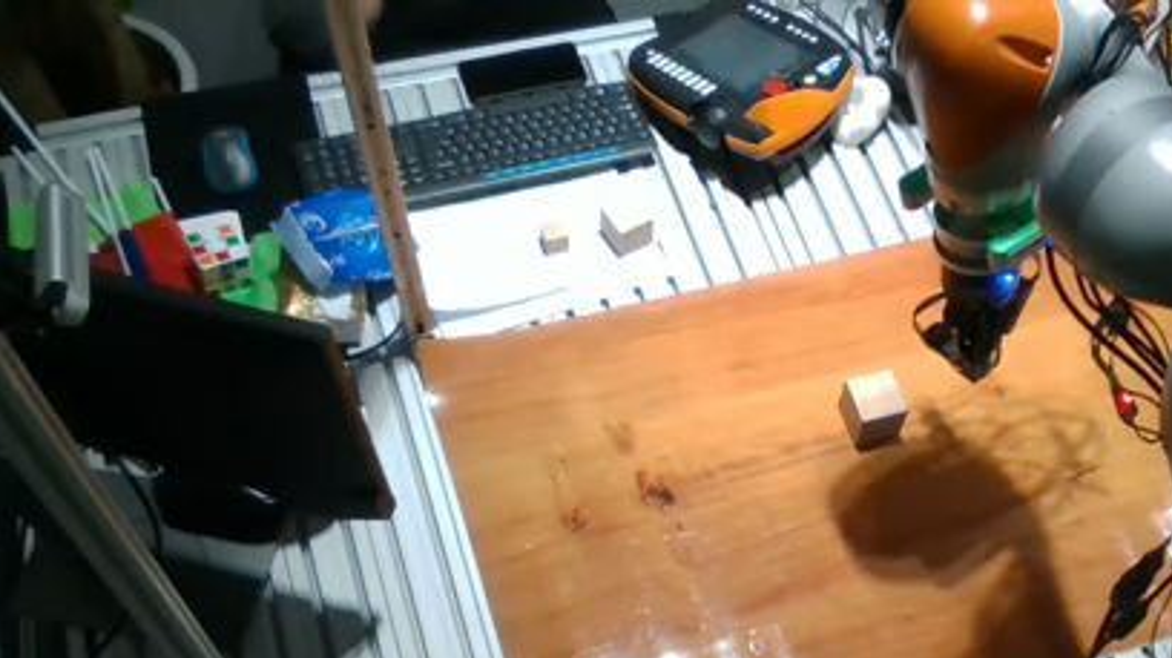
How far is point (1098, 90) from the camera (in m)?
0.92
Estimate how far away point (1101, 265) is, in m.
0.90
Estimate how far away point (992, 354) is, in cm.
132.1
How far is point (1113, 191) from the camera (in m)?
0.88
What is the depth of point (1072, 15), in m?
1.02
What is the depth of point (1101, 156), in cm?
88.8
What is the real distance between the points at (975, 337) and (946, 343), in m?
0.04
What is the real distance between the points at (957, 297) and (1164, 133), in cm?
36.7
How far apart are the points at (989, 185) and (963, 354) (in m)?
0.23
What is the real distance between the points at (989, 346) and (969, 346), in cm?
2.6
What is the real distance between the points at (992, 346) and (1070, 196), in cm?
41.5
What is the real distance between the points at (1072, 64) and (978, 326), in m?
0.29
